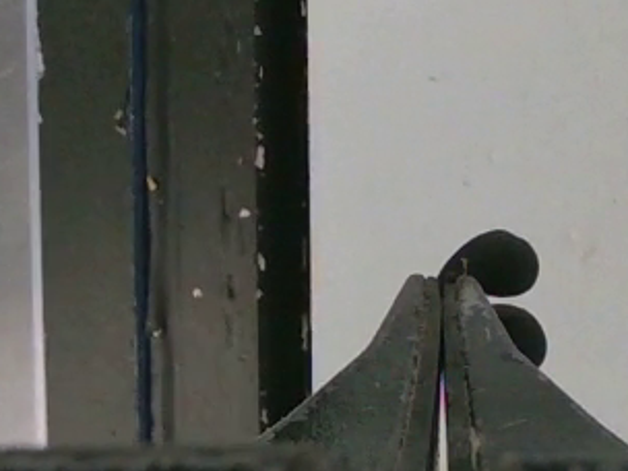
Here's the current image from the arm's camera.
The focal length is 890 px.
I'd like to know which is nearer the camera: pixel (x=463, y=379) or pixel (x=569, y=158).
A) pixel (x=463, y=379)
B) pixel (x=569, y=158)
A)
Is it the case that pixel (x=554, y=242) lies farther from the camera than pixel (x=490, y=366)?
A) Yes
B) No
A)
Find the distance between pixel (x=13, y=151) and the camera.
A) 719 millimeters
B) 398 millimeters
B)
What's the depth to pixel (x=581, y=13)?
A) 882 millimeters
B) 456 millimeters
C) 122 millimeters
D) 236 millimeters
D)
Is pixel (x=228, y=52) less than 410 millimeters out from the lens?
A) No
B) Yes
B)
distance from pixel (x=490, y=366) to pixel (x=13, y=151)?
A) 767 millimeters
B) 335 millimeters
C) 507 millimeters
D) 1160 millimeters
B)
